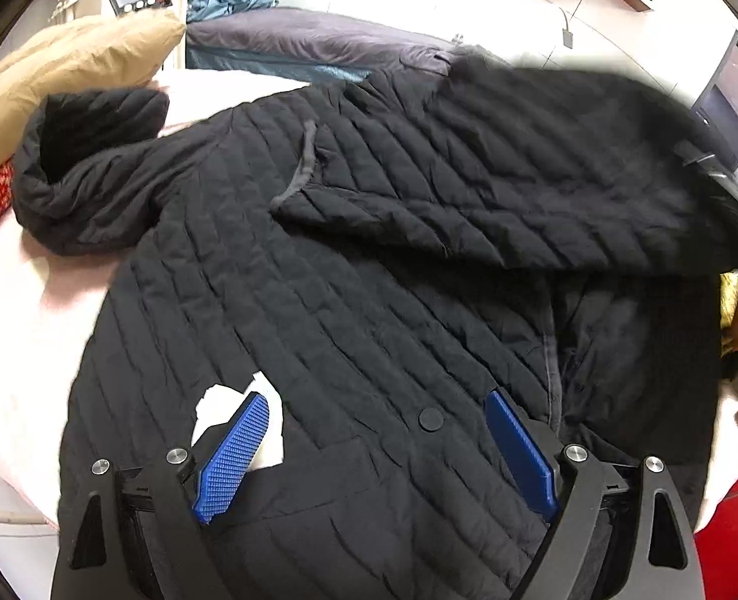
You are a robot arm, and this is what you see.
- Taking depth into account, what's the distance between pixel (174, 320) and pixel (557, 449)?
A. 206.4 cm
B. 44.2 cm
C. 20.5 cm
D. 95.5 cm
- C
- Taking depth into account, what's the distance between pixel (476, 423) and pixel (413, 441)?
A. 4.5 cm
B. 2.9 cm
C. 7.2 cm
D. 1.8 cm
- A
- Taking depth into account, what's the distance between pixel (375, 223) and pixel (170, 85)?
A. 55.1 cm
B. 33.7 cm
C. 90.2 cm
D. 20.6 cm
- A
- Does pixel (413, 441) lie beyond 9.1 cm of the camera?
A. No
B. Yes
- B
- How far does the camera sit from pixel (557, 449)?
A. 3.5 cm
B. 7.1 cm
C. 27.9 cm
D. 14.0 cm
- B
